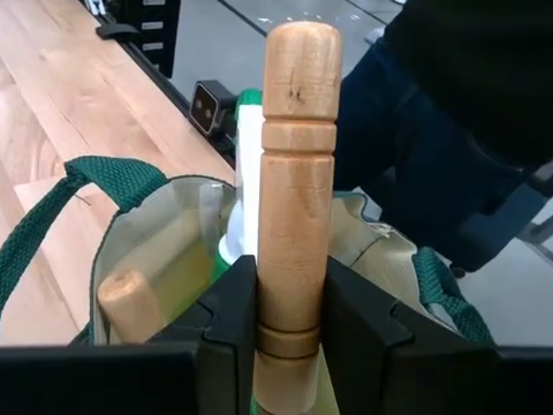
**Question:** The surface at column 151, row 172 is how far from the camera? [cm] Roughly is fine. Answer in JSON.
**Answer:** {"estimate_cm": 15}

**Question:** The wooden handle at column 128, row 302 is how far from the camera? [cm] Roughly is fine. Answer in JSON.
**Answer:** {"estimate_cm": 12}

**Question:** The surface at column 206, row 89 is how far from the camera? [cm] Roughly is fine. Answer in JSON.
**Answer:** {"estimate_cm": 39}

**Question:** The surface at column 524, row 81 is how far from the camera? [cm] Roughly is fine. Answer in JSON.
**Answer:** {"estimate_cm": 51}

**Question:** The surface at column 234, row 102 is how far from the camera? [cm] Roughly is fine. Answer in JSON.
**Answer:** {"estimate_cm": 39}

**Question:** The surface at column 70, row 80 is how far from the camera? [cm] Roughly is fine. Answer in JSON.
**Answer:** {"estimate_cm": 43}

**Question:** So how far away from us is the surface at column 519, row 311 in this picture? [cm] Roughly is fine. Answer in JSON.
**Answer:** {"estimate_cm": 160}

